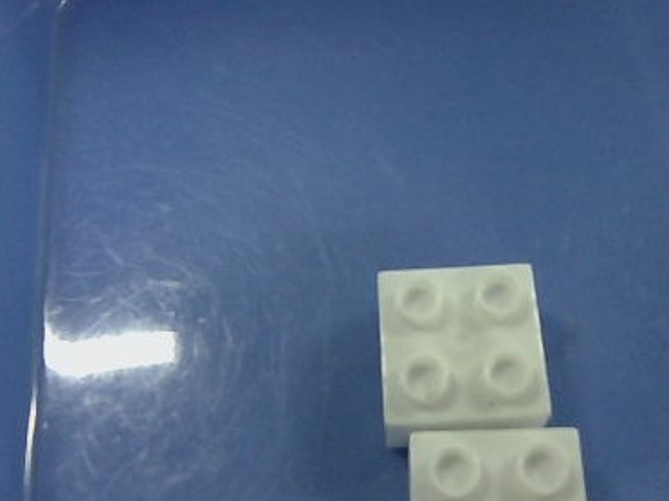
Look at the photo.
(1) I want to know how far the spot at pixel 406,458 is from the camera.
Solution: It's 17.2 centimeters away.
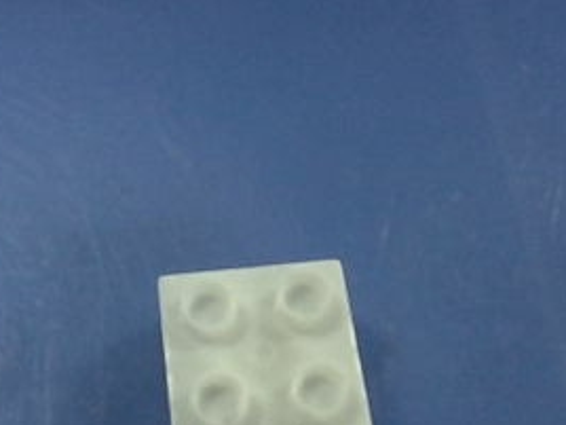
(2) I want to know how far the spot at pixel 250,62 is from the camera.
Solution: It's 21.1 centimeters away.
